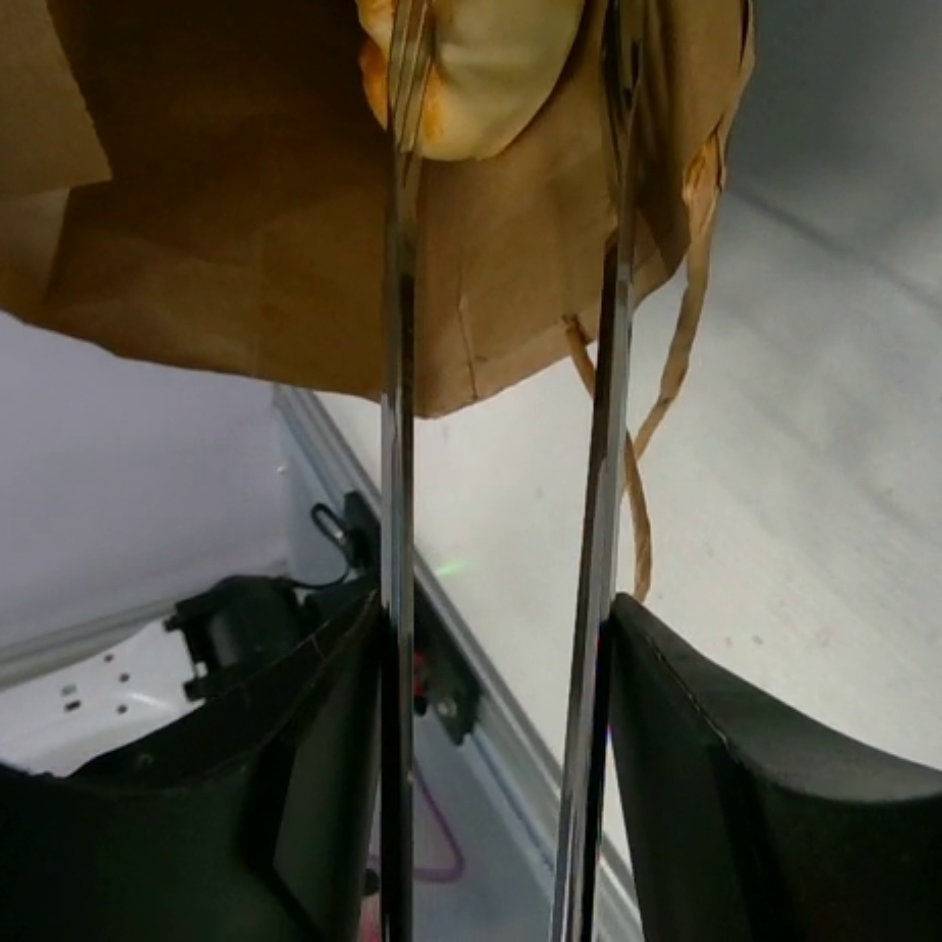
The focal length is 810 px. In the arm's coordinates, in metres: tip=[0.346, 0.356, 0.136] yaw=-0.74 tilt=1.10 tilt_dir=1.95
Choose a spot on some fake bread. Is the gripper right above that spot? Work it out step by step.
Fake bread: at (488, 25)
Where the gripper would land: (909, 428)
Gap right in the picture ≈ -0.068 m
Gap up in the picture ≈ 0.089 m
Picture right, in the arm's axes = (cos(yaw), sin(yaw)) = (cos(-0.74), sin(-0.74)) = (0.738, -0.674)
Picture up, in the arm's axes = (-sin(yaw), cos(yaw)) = (0.674, 0.738)
Move = gap right × picture right + gap up × picture up = -0.068 × (0.738, -0.674) + 0.089 × (0.674, 0.738) = (0.010, 0.112) m
New position = tip + move = (0.346, 0.356) + (0.010, 0.112) = (0.356, 0.468) m
Distance to move = √(0.010² + 0.112²) = 0.112 m
Lined up (within 0.02 m)? 0.112 ≥ 0.02, so no
